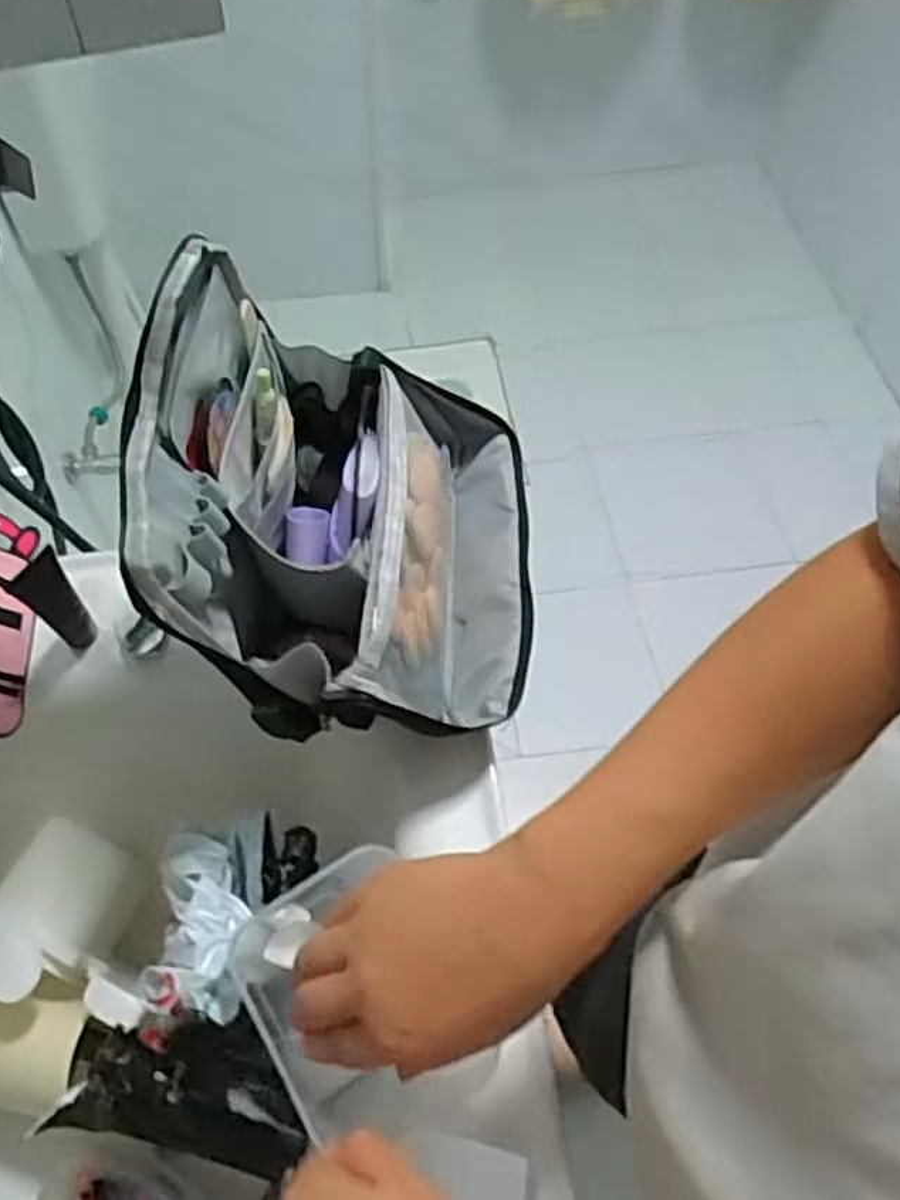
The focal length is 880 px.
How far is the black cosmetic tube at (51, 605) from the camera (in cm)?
55.6
